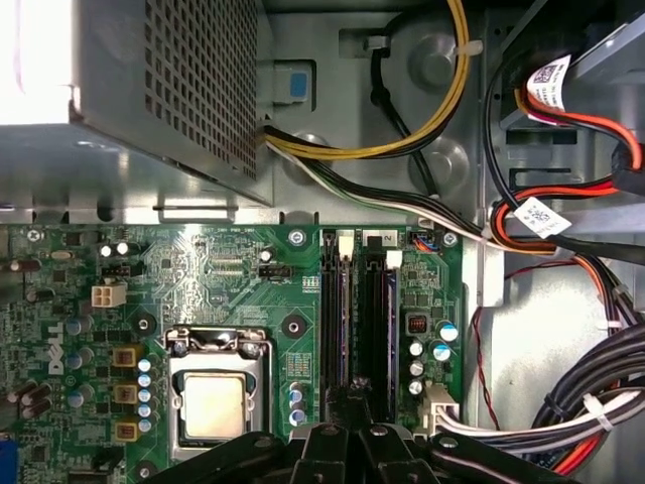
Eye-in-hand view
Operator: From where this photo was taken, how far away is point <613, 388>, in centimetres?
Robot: roughly 13.6cm
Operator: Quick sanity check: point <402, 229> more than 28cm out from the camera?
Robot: no
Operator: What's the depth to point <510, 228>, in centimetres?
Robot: roughly 16.7cm
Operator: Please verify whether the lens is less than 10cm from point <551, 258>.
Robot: no
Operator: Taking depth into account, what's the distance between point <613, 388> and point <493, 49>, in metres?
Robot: roughly 0.155m
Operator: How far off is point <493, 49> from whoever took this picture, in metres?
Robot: roughly 0.190m
